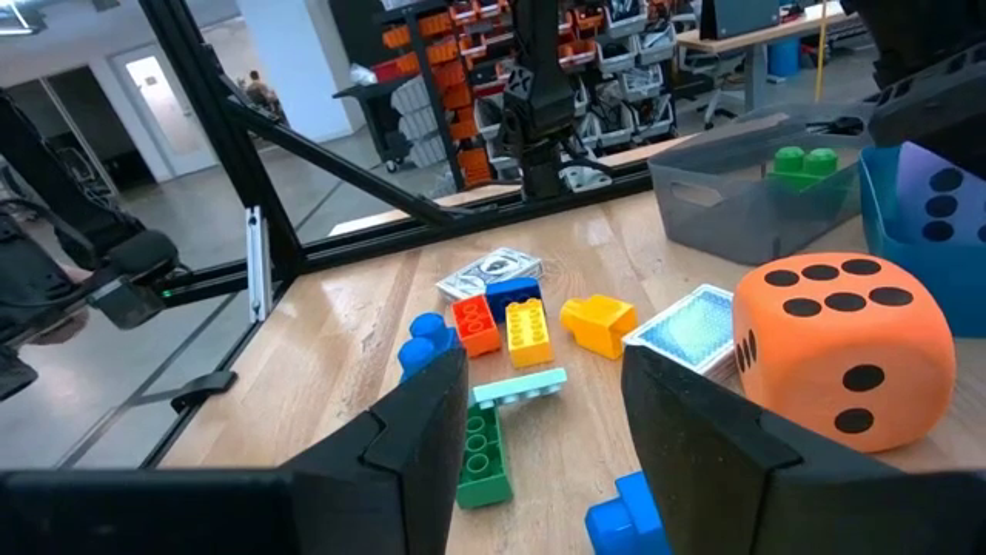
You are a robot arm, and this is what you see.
From the camera's view, the space between the big orange spotted die at (840, 326) and the orange plastic wedge-shaped brick at (596, 316) lies on which side of the big orange spotted die at (840, 326), left or right?
=> left
Taking horizontal pixel position as a number rising toward the right, does the orange plastic wedge-shaped brick at (596, 316) score lower than the big orange spotted die at (840, 326)?
=> yes
Towing the orange plastic wedge-shaped brick at (596, 316) and the big orange spotted die at (840, 326) away from the lens together, is the big orange spotted die at (840, 326) the trailing one?
=> yes
Which would a tape measure from the camera show a smaller reading for, the big orange spotted die at (840, 326) or the orange plastic wedge-shaped brick at (596, 316)?
=> the big orange spotted die
If the gripper ignored the item closer to the image's bottom edge, which of the orange plastic wedge-shaped brick at (596, 316) or the green brick at (484, 491) would it pick?
=> the orange plastic wedge-shaped brick
